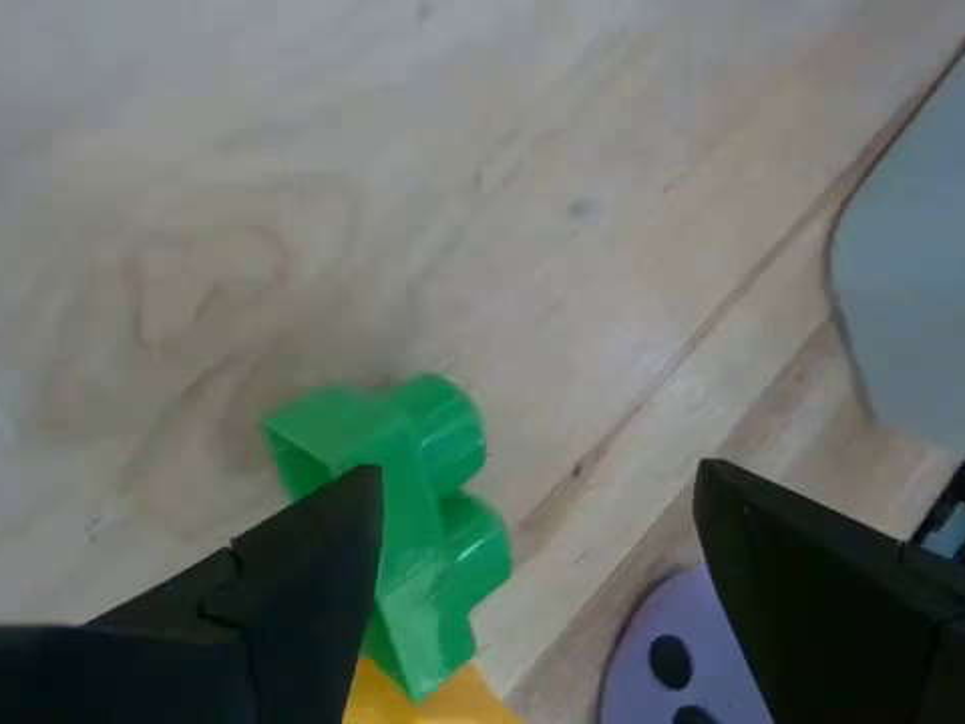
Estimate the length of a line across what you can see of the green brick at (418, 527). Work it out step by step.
True size ~ 6.3 cm
Opposite edges: (351, 386), (475, 644)
Size in pixels = sqrt((475 - 351)**2 + (644 - 386)**2) = 286 px
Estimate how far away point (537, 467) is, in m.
0.183
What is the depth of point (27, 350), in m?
0.110
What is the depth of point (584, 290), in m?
0.177
